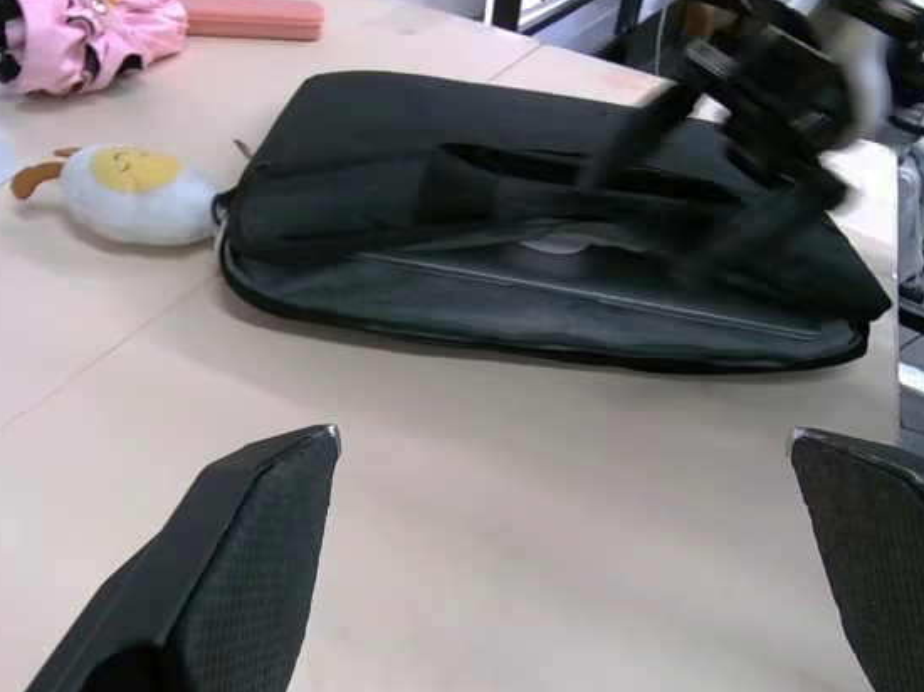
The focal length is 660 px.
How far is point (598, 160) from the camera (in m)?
0.386
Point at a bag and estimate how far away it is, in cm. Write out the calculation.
Location: (388, 204)
Endpoints: (240, 182), (870, 272)
Span in pixels = √((870 - 240)² + (272 - 182)²) = 636 px
Physical span ≈ 36.8 cm
Distance from the camera = focal length × physical span / span in pixels = 660 × 36.8 / 636 = 38.2 cm
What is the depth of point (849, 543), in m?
0.085
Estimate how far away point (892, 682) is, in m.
0.075
